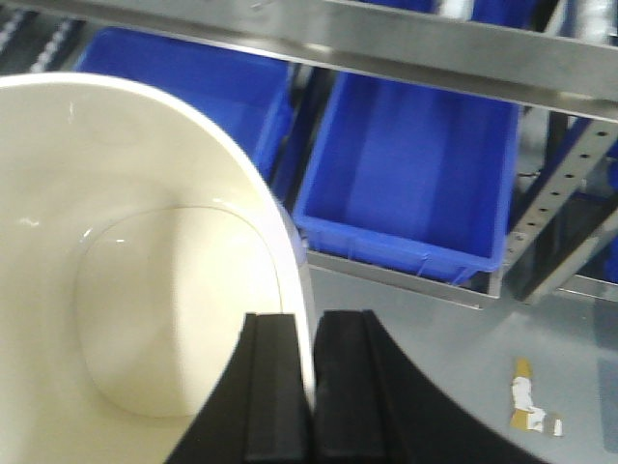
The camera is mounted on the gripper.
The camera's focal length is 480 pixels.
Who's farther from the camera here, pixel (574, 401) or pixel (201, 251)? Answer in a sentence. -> Of pixel (574, 401) and pixel (201, 251), the more remote from the camera is pixel (574, 401).
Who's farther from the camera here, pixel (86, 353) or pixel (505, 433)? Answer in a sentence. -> Of pixel (86, 353) and pixel (505, 433), the more remote from the camera is pixel (505, 433).
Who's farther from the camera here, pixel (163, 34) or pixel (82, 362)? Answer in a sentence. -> Of pixel (163, 34) and pixel (82, 362), the more remote from the camera is pixel (163, 34).
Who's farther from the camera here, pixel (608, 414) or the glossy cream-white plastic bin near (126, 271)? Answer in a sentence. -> Of pixel (608, 414) and the glossy cream-white plastic bin near (126, 271), the more remote from the camera is pixel (608, 414).
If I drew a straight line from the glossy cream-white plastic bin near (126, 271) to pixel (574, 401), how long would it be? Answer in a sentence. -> The Euclidean distance from the glossy cream-white plastic bin near (126, 271) to pixel (574, 401) measures 113.2 centimetres.
